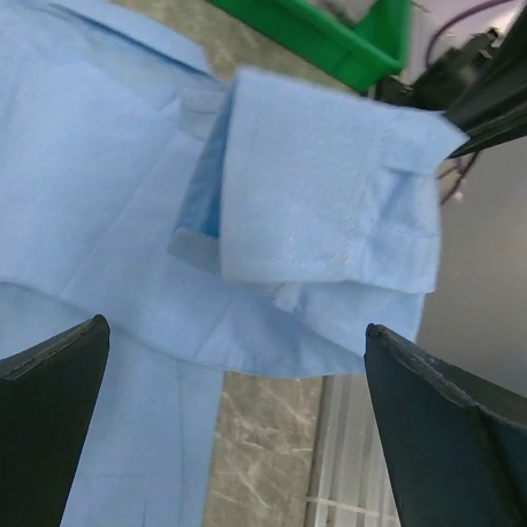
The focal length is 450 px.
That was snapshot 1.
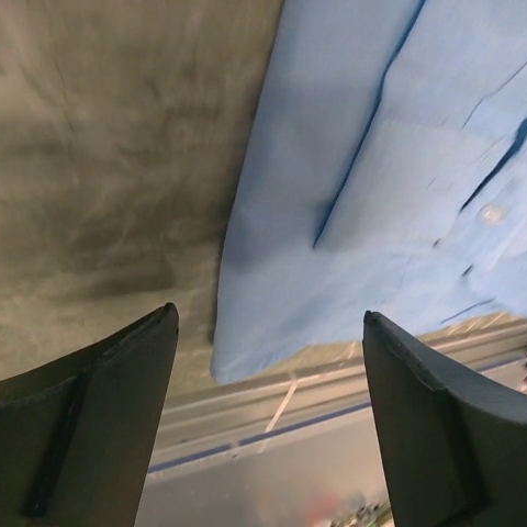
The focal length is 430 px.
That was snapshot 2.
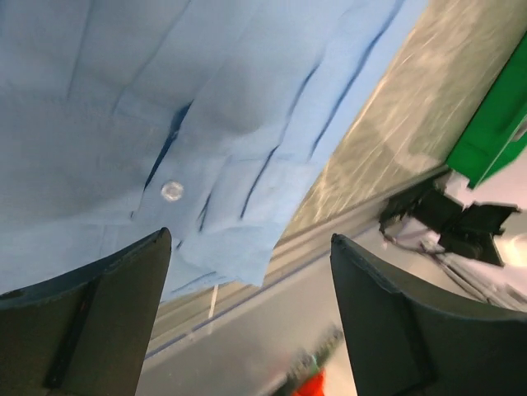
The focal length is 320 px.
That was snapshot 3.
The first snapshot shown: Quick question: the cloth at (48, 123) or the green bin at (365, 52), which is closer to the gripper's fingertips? The cloth.
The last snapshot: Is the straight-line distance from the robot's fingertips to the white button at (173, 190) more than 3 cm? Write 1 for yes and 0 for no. 1
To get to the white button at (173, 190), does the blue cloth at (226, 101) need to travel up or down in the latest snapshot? Down.
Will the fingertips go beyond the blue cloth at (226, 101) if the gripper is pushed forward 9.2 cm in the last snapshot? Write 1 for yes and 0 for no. 1
